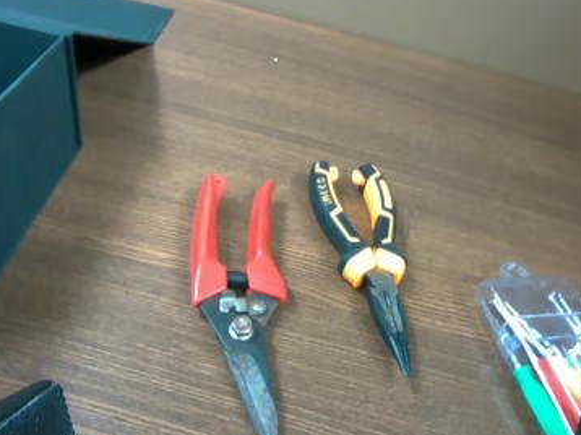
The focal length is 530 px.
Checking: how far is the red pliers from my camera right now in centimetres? 27.7 centimeters.
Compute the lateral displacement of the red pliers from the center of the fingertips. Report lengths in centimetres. 4.8 centimeters left.
